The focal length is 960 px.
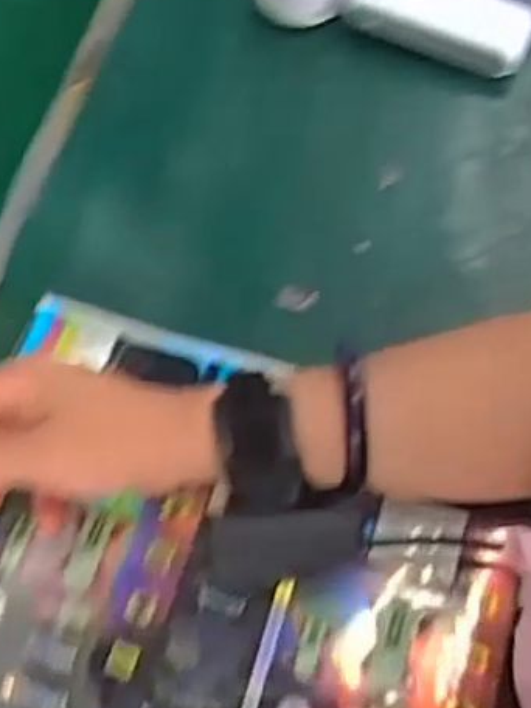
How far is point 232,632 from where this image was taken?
450 mm

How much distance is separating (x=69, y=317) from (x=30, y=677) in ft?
0.577

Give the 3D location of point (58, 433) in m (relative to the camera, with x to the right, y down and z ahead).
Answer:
(-0.091, 0.035, 0.425)

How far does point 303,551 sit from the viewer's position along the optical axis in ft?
1.454

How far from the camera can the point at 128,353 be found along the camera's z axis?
504 millimetres

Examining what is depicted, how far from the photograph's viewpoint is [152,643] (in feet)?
1.475

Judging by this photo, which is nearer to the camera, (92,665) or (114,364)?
(92,665)

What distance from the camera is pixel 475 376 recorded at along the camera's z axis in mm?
432

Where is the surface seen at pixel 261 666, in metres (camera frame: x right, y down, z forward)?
(-0.002, 0.139, 0.444)

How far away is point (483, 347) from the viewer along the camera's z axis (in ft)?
1.442

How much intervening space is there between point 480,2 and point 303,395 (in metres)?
0.286

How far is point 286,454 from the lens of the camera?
16.93 inches

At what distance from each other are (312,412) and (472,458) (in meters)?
0.073

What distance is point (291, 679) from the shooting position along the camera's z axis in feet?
1.448

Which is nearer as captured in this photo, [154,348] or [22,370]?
[22,370]

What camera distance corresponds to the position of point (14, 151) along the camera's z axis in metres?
0.969

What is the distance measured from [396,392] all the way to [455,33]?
0.247 metres

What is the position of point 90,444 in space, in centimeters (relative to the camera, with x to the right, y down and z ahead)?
(-7.7, 4.0, 42.8)

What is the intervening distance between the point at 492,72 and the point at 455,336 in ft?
0.660

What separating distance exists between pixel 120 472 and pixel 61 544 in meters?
0.065
